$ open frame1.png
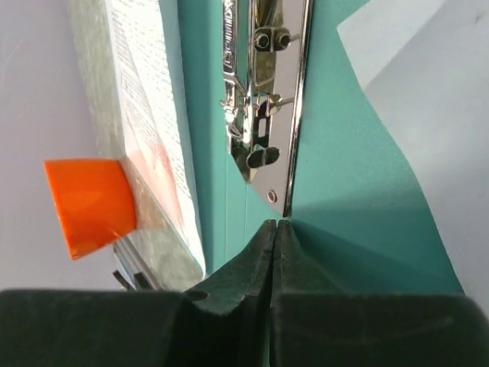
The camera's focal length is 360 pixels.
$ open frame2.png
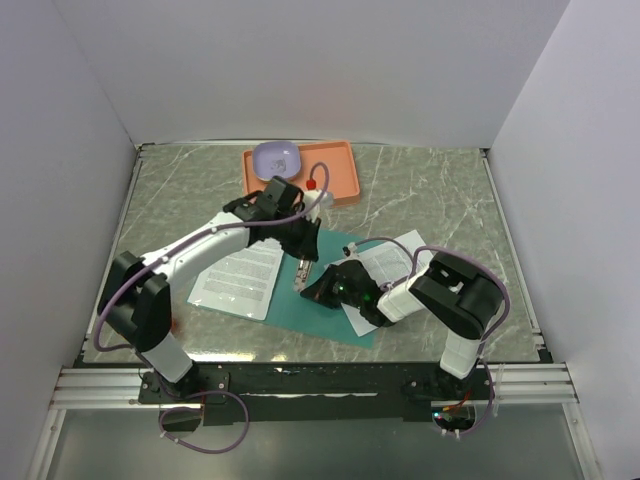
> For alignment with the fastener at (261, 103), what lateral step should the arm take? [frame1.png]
Left by 0.5 cm
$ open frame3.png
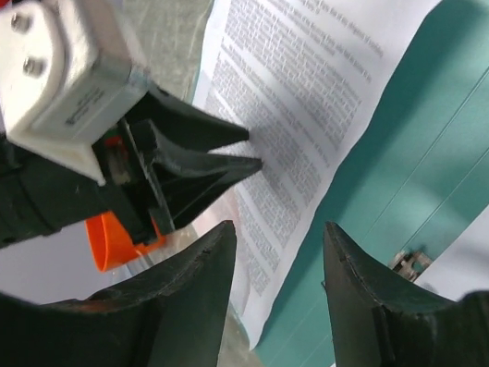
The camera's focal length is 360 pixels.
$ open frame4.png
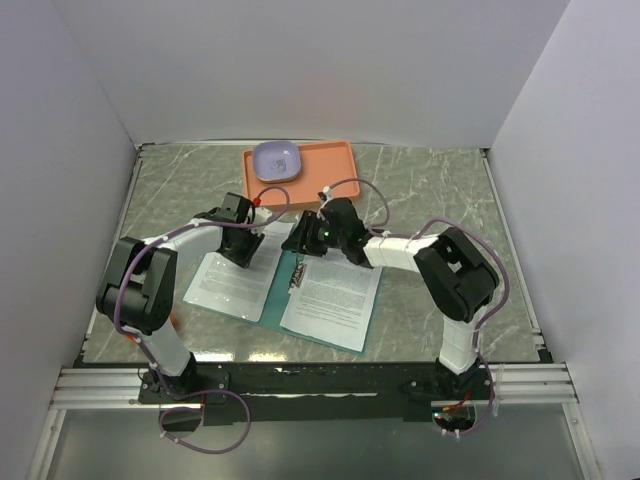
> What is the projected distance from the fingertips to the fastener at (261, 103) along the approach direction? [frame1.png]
1.8 cm
